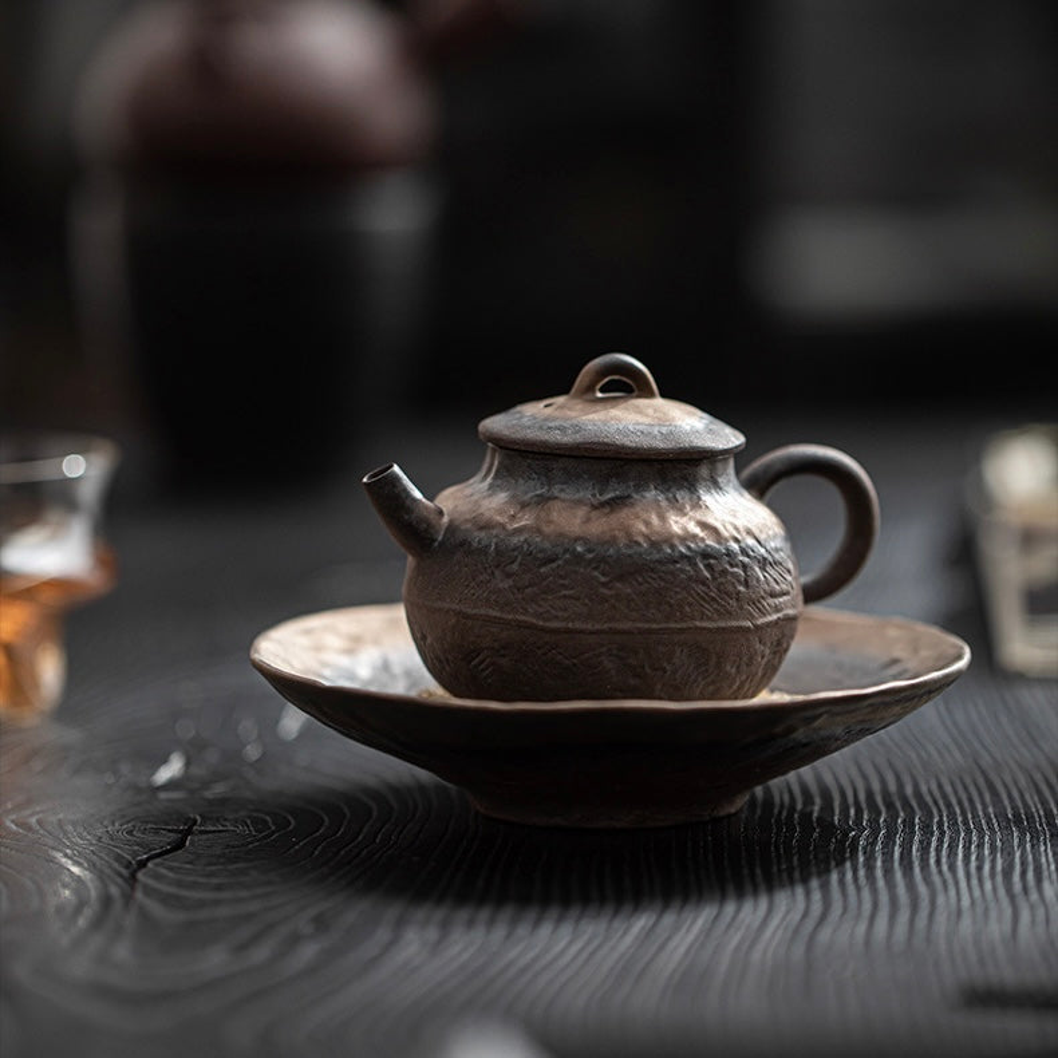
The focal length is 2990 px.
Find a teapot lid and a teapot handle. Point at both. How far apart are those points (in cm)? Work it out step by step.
Teapot lid: pixel (612, 419), depth: about 70.9 cm
Teapot handle: pixel (849, 496), depth: about 75.0 cm
Gap in the image plane: about 6.3 cm
Depth gap = 75.0 - 70.9 = 4.1 cm
Total distance = sqrt(gap in the image plane^2 + depth gap^2) = sqrt(6.3^2 + 4.1^2) = 7.5 cm
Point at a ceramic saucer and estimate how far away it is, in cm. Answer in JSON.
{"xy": [610, 733], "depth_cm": 66.6}
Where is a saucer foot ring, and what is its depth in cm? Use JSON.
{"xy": [607, 813], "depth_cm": 70.6}
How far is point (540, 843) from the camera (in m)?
0.708
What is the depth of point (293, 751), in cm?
82.3
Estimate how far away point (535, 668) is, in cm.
69.5
